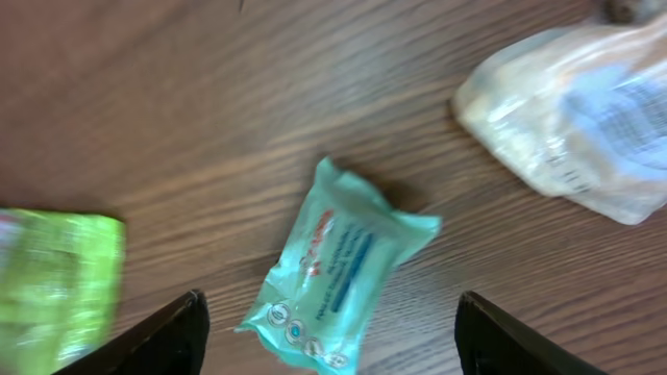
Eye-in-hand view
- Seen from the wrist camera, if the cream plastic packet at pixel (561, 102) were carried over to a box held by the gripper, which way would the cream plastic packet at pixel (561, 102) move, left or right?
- left
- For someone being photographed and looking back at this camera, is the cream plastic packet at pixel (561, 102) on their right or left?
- left
